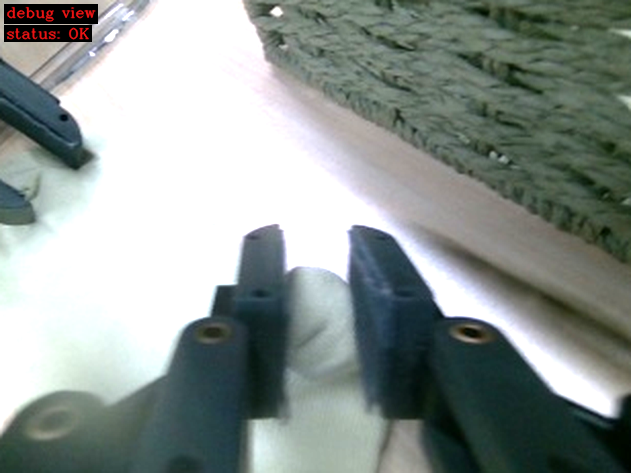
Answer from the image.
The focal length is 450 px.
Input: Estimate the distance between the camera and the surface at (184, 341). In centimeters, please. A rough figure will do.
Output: 6 cm
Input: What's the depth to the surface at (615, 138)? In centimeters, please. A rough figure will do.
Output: 8 cm
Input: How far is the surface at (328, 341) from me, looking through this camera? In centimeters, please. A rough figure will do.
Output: 9 cm
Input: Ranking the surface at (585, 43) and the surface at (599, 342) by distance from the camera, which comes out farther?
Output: the surface at (599, 342)
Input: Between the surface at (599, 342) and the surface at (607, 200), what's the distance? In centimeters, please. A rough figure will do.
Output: 3 cm
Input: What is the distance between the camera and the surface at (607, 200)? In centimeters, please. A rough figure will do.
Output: 9 cm
